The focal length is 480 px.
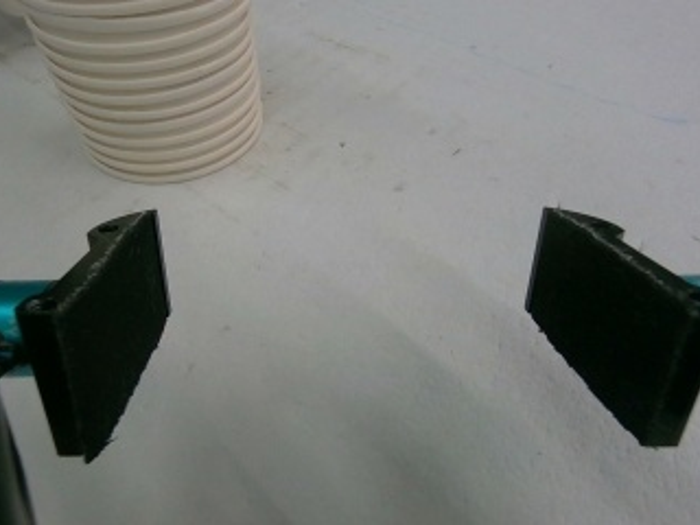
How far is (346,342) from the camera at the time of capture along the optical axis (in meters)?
0.131

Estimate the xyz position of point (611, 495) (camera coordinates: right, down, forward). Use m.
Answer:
(0.058, 0.052, 0.110)

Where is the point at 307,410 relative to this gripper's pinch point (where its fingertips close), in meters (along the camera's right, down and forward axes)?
(-0.010, 0.030, 0.005)

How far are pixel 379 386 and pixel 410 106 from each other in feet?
0.427

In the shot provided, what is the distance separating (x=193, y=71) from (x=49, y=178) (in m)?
0.071

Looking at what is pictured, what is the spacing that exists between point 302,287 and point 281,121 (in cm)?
8.7

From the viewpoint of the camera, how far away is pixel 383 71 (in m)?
0.223

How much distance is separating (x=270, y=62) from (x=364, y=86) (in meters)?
0.049

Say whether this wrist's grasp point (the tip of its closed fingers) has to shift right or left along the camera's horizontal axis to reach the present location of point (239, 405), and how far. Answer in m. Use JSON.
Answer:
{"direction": "left", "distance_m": 0.027}

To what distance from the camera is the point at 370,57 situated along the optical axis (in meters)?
0.230

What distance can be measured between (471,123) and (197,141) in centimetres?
11.1

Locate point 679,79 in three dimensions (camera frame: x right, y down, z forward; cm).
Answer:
(15.0, -8.4, 22.9)

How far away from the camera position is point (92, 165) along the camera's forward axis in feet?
0.563

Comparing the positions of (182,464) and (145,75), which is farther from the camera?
(145,75)

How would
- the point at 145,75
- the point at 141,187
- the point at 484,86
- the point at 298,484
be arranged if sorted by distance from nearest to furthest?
the point at 298,484
the point at 145,75
the point at 141,187
the point at 484,86

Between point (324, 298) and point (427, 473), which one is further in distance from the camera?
point (324, 298)

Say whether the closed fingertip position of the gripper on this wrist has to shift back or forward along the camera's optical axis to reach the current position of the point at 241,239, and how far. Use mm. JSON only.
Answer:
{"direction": "forward", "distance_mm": 40}

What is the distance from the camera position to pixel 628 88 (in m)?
0.223

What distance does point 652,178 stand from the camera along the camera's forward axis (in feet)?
0.603

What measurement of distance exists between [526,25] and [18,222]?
0.258m

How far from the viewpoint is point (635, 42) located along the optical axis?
0.250 meters

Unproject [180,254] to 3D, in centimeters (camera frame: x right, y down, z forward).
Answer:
(-5.4, -0.2, 14.7)

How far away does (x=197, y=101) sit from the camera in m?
0.153

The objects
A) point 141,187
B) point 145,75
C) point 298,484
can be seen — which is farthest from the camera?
point 141,187

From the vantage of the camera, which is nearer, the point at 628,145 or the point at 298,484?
the point at 298,484

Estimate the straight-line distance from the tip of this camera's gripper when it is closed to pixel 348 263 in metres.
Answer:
0.037

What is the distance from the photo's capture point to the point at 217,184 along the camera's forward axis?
170 millimetres
